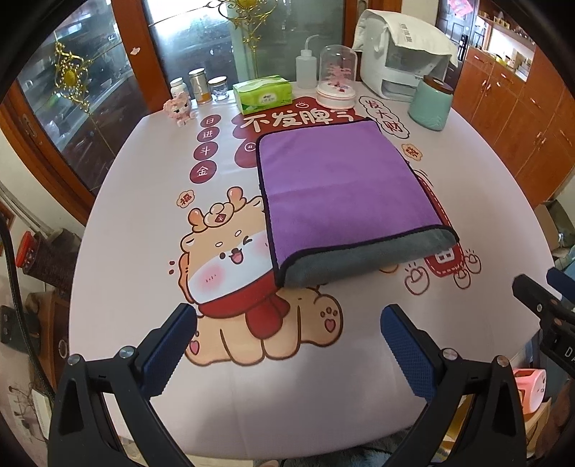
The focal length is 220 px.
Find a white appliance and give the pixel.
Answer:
[399,58]

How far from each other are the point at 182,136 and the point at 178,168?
0.431ft

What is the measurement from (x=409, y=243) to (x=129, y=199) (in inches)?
20.44

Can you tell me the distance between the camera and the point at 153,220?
1.123ft

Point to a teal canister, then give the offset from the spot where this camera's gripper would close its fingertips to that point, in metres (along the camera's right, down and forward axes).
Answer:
[431, 104], offset (0.370, -0.386, 0.254)

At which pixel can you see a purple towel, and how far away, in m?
[338, 187], 0.347 m

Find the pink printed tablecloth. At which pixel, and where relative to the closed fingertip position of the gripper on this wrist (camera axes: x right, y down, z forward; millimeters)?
(151, 201), offset (-257, -115, 233)

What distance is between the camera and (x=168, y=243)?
0.318m

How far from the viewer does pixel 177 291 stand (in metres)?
0.281

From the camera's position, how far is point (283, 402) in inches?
8.31

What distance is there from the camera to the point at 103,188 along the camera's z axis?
0.405 meters

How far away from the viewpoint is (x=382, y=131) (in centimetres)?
43.4

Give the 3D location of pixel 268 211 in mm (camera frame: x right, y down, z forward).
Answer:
(-26, -48, 330)

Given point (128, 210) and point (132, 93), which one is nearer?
point (128, 210)

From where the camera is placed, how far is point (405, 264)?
0.284m

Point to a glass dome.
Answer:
(338,79)

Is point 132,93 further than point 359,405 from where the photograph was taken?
Yes

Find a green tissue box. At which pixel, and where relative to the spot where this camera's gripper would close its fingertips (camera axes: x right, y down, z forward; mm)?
(262,93), offset (-55, -394, 311)

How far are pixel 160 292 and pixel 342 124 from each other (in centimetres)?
48.6

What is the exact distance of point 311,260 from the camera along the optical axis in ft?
0.895

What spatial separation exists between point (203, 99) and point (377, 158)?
528 mm

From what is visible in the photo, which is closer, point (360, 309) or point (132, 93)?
point (360, 309)

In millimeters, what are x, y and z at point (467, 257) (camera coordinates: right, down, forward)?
(307, 24, 279)
